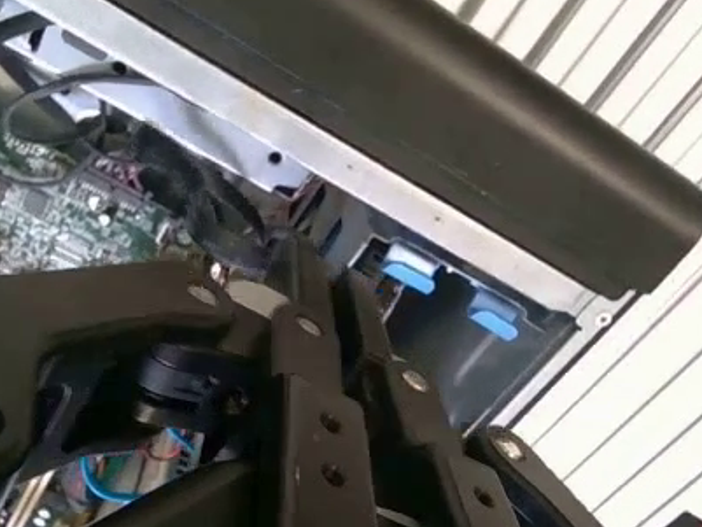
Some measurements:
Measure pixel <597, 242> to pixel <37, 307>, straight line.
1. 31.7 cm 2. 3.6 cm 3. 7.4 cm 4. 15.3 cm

4. 15.3 cm

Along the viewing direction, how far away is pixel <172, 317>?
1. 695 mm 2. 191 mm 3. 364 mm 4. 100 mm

4. 100 mm

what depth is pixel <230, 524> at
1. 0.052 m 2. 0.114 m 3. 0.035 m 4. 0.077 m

4. 0.077 m

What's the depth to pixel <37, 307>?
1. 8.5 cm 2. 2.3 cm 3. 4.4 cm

1. 8.5 cm

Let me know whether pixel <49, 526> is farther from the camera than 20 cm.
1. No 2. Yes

2. Yes

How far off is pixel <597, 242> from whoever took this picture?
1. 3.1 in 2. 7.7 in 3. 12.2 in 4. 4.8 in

2. 7.7 in

